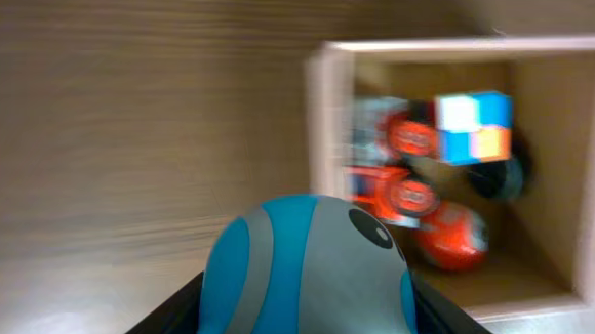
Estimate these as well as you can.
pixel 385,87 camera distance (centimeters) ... 29.0
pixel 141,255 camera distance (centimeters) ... 30.1
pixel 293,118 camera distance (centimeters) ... 29.0
